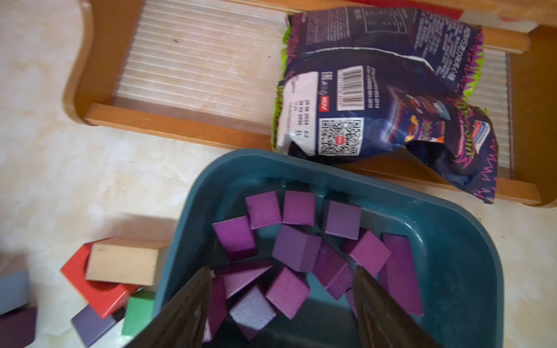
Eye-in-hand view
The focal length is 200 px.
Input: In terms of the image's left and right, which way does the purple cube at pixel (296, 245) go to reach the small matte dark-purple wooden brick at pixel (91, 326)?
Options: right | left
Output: left
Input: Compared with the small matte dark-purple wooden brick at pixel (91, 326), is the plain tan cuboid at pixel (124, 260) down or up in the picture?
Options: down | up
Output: up
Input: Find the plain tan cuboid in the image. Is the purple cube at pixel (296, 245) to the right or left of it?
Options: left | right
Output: right
